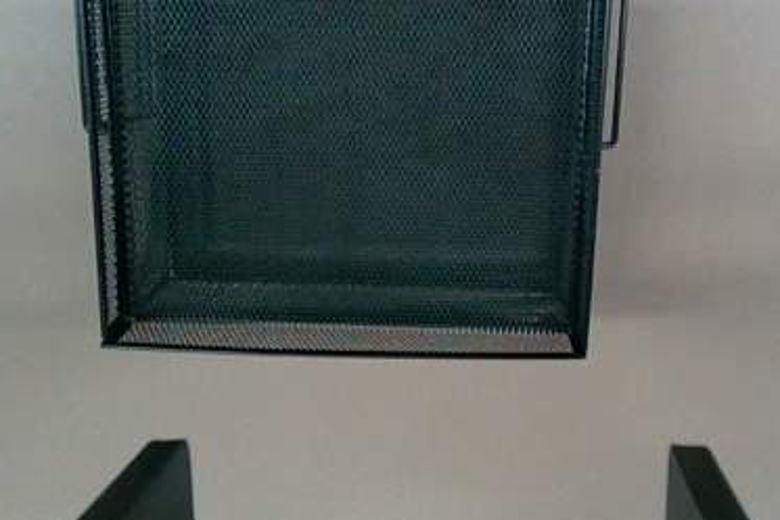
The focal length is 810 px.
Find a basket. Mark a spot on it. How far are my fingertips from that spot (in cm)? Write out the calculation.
Where the fingertips would meet: pixel (437, 464), depth ≈ 16.4 cm
Basket: pixel (348, 26), depth ≈ 51.8 cm
Forward = object depth − fingertip depth = 51.8 − 16.4 = 35.4 cm
Right of the fingertips ≈ -8.0 cm
Down from the fingertips ≈ -15.2 cm
Distance = √(forward² + right² + down²) = √(35.4² + (-8.0)² + (-15.2)²) = 39.3 cm
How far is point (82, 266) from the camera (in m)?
0.55
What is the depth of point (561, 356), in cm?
42.6
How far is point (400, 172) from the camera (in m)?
0.54
